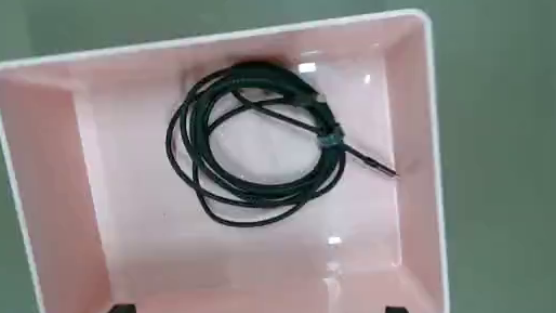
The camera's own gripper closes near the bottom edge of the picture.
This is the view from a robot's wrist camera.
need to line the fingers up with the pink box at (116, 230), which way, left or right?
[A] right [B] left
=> B
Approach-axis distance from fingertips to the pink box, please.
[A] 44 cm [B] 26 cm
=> B
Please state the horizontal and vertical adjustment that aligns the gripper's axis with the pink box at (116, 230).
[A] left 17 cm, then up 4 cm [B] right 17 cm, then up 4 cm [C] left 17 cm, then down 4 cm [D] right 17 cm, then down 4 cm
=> C
